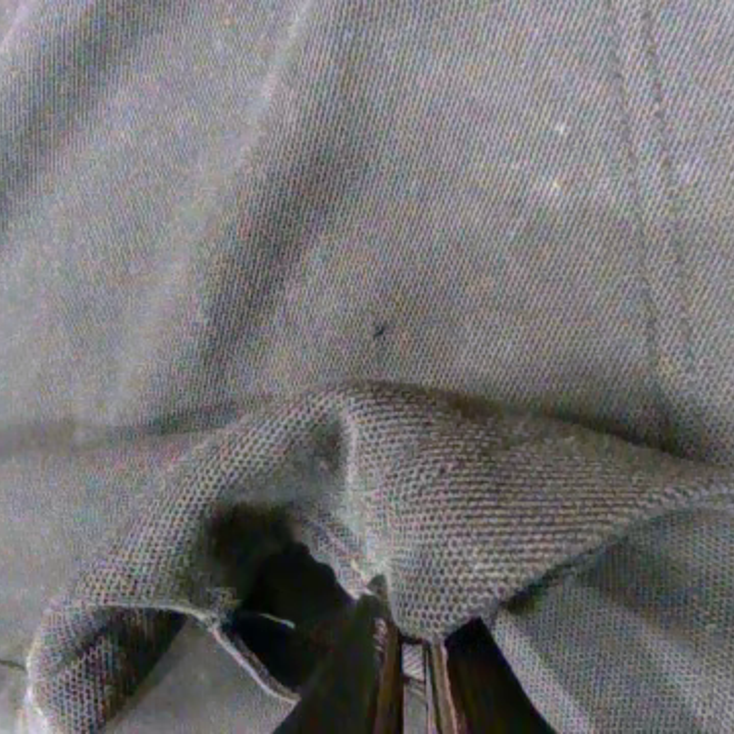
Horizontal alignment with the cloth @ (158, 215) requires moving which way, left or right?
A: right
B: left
B
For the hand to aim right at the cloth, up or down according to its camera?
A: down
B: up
B
